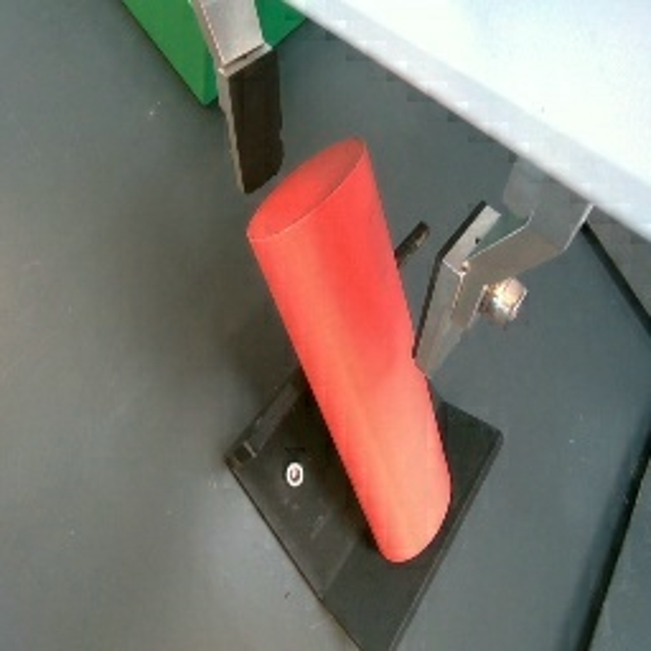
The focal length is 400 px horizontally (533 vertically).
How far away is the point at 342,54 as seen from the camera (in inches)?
12.03

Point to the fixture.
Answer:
(344, 504)

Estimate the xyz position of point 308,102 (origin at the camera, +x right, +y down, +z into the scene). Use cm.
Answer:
(-0.7, -12.0, 28.5)

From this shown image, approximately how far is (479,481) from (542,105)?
0.187 m

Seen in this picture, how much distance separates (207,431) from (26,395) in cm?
8.7

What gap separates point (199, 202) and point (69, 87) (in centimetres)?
8.9

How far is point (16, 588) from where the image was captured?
174mm

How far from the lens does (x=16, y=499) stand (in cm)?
18.1

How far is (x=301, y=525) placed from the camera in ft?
0.697

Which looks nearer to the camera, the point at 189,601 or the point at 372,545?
the point at 189,601

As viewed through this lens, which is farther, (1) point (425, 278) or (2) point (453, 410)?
(1) point (425, 278)

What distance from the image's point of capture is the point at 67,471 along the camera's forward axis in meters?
0.190

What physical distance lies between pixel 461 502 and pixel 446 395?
0.218ft

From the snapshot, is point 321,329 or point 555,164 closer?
point 555,164

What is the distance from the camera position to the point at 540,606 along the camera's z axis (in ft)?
0.844

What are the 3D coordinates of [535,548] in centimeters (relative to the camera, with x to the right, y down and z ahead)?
(14.7, 11.3, 26.6)

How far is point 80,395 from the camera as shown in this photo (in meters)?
0.198

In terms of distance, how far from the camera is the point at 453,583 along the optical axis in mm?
242
